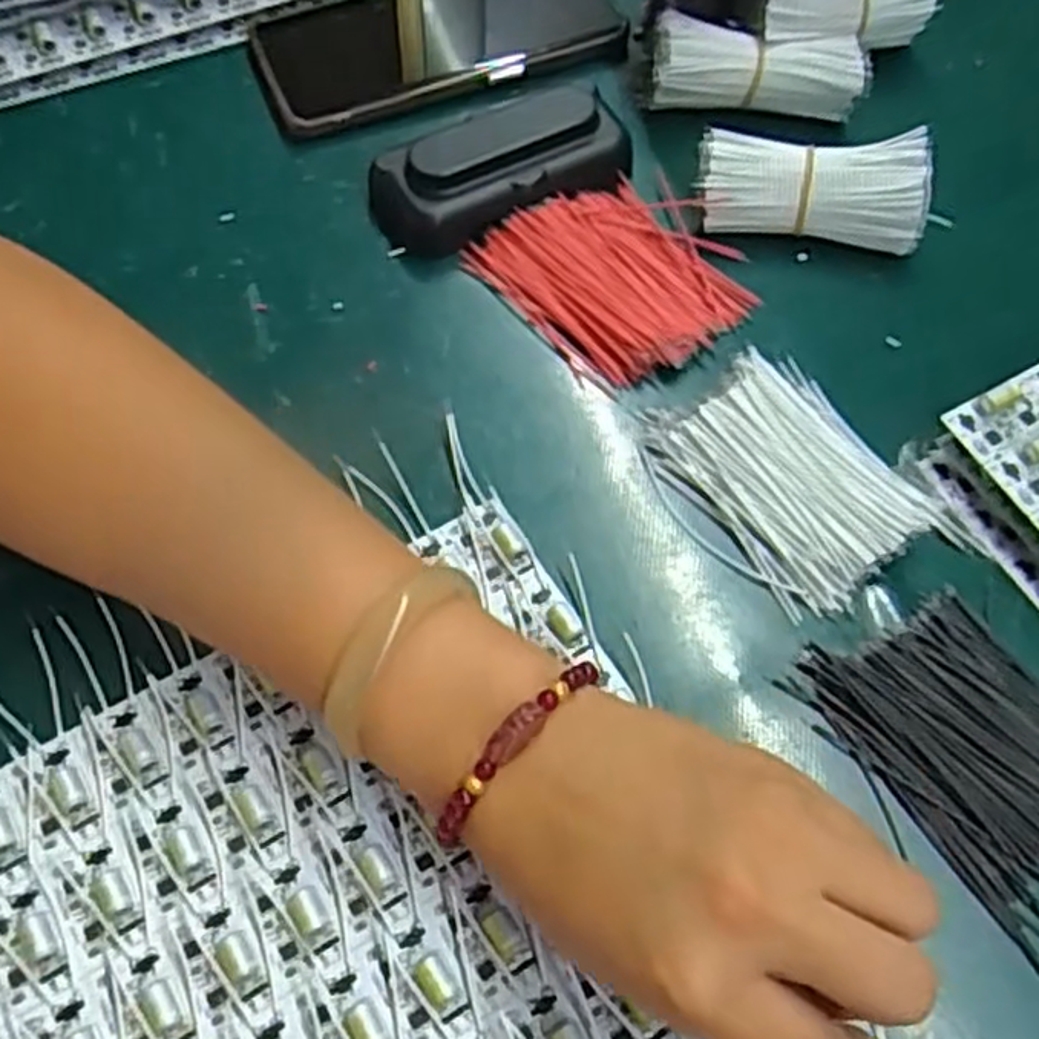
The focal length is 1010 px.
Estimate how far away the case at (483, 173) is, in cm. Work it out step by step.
Endpoints: (374, 221), (619, 119)
Real size: about 10.9 cm
Apparent size = sqrt((619 - 374)^2 + (221 - 119)^2) = 265 px
Depth = focal length * real size / apparent size = 1010 * 10.9 / 265 = 41.5 cm
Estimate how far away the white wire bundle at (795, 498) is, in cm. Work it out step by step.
Endpoints: (652, 411), (839, 612)
Real size: about 9.7 cm
Apparent size = sqrt((839 - 652)^2 + (612 - 411)^2) = 275 px
Depth = focal length * real size / apparent size = 1010 * 9.7 / 275 = 35.6 cm
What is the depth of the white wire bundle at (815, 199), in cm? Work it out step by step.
Endpoints: (696, 191), (932, 188)
Real size: about 9.4 cm
Apparent size = sqrt((932 - 696)^2 + (191 - 188)^2) = 236 px
Depth = focal length * real size / apparent size = 1010 * 9.4 / 236 = 40.2 cm
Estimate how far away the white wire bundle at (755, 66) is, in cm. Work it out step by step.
Endpoints: (650, 57), (870, 79)
Real size: about 9.5 cm
Apparent size = sqrt((870 - 650)^2 + (79 - 57)^2) = 221 px
Depth = focal length * real size / apparent size = 1010 * 9.5 / 221 = 43.4 cm
